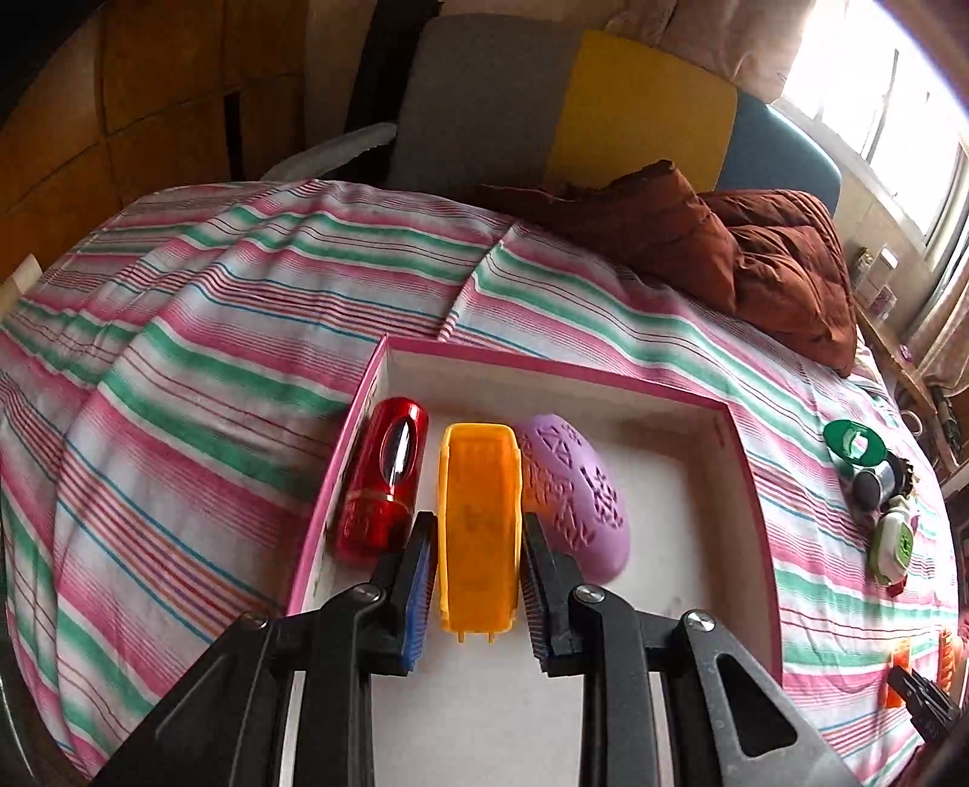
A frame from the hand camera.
(1) What's the distance between the striped bedspread at (200,388) and the red capsule at (383,485)? Use a full sentence.
Solution: Between the striped bedspread at (200,388) and the red capsule at (383,485), the distance is 14 centimetres.
(2) What's the distance between the purple perforated shell at (576,491) and the pink-rimmed tray at (742,461)? Use a full sentence.
Solution: Between the purple perforated shell at (576,491) and the pink-rimmed tray at (742,461), the distance is 10 centimetres.
(3) I'm wondering whether the red capsule at (383,485) is less wide than 6 centimetres. Answer yes or no.
Solution: Yes.
(4) Which one is less deep in the scene, the pink-rimmed tray at (742,461) or the red capsule at (383,485)? Use a full sentence.
Solution: Between the red capsule at (383,485) and the pink-rimmed tray at (742,461), the nearer to the camera turns out to be the red capsule.
